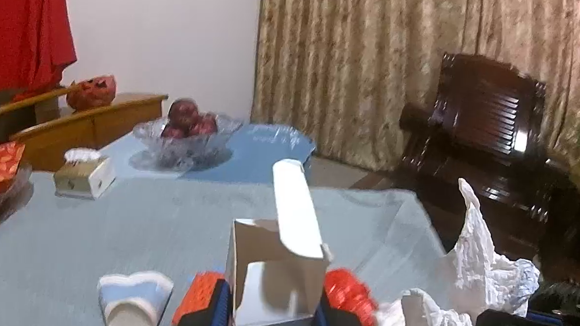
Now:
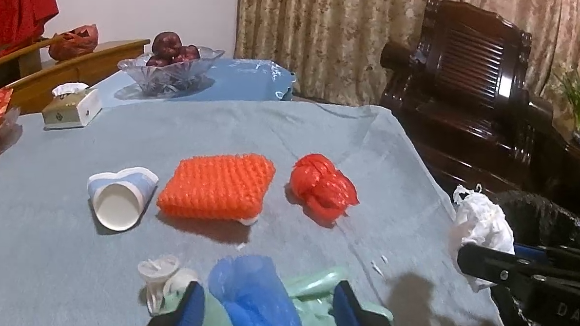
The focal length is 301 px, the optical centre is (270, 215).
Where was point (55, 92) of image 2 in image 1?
[68, 157]
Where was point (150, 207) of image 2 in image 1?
[164, 318]
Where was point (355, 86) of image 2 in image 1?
[372, 146]
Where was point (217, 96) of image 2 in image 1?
[234, 177]
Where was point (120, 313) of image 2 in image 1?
out of view
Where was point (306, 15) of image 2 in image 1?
[324, 72]
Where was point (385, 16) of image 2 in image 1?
[402, 72]
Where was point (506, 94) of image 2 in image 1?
[522, 149]
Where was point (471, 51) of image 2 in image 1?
[486, 107]
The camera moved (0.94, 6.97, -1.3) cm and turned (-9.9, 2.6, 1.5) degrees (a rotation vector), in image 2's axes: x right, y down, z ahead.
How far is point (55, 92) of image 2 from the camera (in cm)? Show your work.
Match in image 1: (68, 157)
Lens distortion: too large to triangulate
Depth by eye ≈ 49.0 cm
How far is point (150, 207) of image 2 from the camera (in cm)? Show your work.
Match in image 1: (164, 318)
Lens distortion: too large to triangulate
Depth by eye ≈ 31.5 cm
